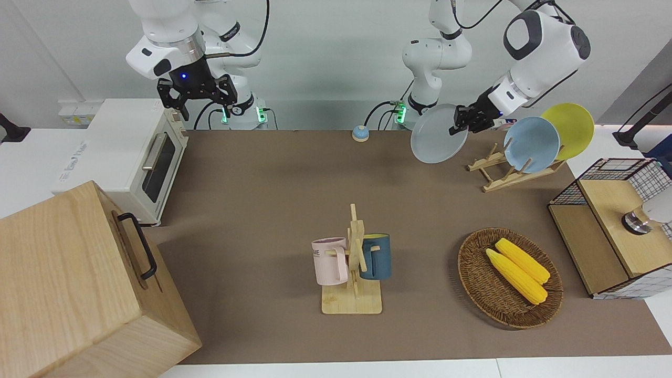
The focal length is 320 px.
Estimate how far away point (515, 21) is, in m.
0.72
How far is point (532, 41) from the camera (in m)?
0.68
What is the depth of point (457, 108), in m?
0.84
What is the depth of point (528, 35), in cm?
68.4
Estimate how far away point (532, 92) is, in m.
0.72
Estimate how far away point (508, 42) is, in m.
0.72
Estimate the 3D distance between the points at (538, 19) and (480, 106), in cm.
21.1
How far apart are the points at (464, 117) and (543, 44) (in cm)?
24.5
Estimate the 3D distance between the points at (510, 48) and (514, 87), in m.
0.09
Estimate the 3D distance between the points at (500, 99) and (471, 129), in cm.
18.2
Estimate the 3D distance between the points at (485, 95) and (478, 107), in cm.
3.2
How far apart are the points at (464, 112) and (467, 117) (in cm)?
2.1
